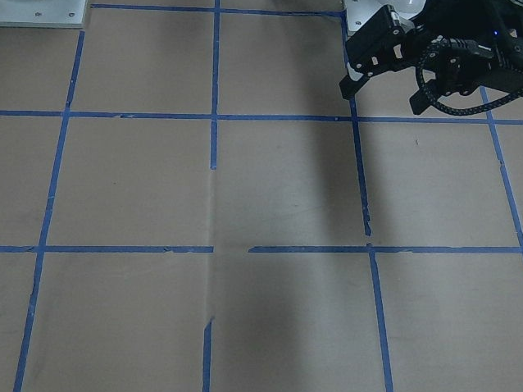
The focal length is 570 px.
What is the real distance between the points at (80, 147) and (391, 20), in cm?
60.5
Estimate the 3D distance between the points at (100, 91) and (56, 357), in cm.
44.4
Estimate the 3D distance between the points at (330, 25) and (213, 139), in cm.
33.9
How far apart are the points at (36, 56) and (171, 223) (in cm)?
42.0
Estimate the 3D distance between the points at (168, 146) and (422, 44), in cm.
52.5
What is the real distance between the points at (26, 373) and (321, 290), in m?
0.415
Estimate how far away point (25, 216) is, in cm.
86.4
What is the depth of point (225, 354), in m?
0.777
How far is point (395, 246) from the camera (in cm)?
86.6
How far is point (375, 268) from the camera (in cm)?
85.1
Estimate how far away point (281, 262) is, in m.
0.843
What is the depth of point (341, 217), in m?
0.883
